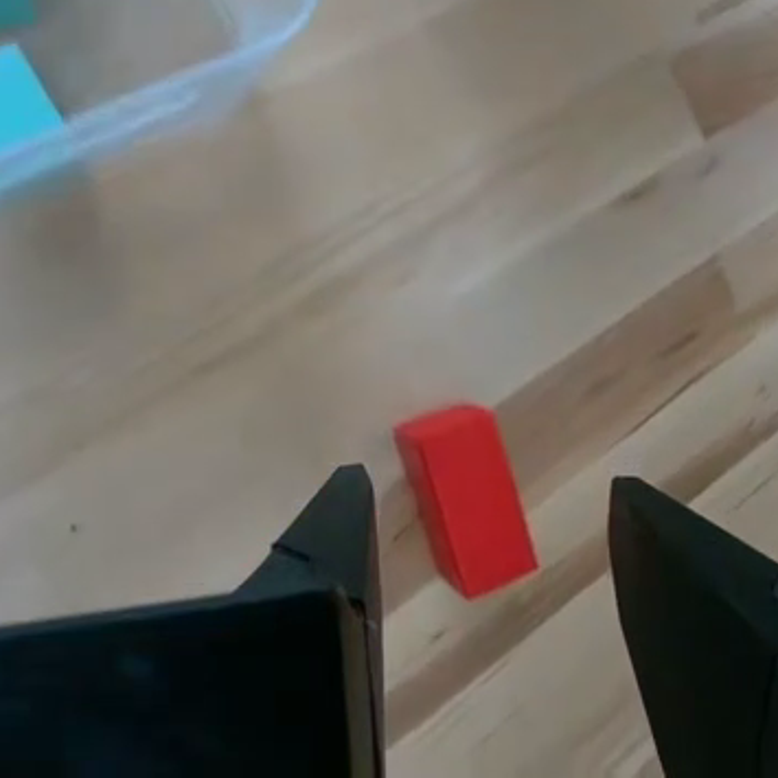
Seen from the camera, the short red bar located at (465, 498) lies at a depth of 24 cm.
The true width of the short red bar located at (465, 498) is 4 cm.
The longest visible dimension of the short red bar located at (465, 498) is 7 cm.
